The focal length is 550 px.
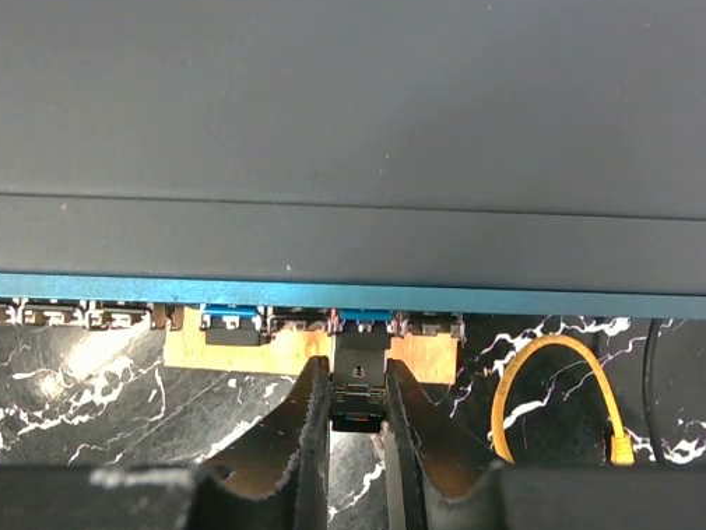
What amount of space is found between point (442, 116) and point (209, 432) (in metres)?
0.373

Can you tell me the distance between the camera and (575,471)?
0.033m

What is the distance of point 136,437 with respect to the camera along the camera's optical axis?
42.7 cm

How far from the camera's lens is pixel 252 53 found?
116 millimetres

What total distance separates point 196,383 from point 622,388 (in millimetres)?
329

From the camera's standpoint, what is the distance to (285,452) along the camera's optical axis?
0.082 meters

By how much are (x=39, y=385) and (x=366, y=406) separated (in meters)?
0.408

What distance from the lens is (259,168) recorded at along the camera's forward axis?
113mm

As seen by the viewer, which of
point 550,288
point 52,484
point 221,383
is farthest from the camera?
point 221,383

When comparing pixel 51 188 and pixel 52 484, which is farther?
pixel 51 188

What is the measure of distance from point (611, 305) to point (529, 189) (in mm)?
29

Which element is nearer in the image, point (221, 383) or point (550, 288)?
point (550, 288)

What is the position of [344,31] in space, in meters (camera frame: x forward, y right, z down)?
(0.117, -0.002, -0.048)

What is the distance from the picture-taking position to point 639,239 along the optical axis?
11.2 centimetres

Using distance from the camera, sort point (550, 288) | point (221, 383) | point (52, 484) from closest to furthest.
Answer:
point (52, 484)
point (550, 288)
point (221, 383)

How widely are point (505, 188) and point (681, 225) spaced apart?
0.124ft

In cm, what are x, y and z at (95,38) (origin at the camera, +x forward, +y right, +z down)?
(11.6, -5.3, -4.6)

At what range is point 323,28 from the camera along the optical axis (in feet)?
0.383

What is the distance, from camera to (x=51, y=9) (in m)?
0.116

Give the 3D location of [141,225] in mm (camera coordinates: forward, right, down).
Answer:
(111, -42, -8)

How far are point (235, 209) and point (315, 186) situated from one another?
1.7 centimetres

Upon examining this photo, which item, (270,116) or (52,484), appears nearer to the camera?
(52,484)

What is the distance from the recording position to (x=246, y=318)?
11.9cm
